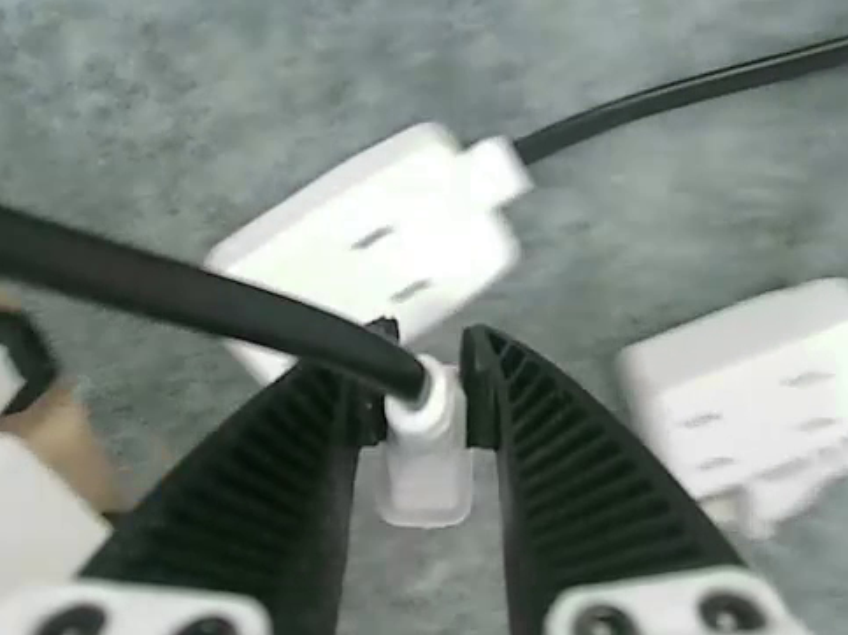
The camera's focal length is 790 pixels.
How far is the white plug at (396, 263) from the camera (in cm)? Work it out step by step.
Physical span ≈ 3.2 cm
Endpoints: (335, 169), (436, 323)
Span in pixels = √((436 − 335)² + (323 − 169)²) = 184 px
Depth = focal length × physical span ÷ span in pixels = 790 × 3.2 ÷ 184 = 13.7 cm
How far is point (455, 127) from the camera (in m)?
0.14
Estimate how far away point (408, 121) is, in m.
0.14
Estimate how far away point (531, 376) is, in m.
0.12
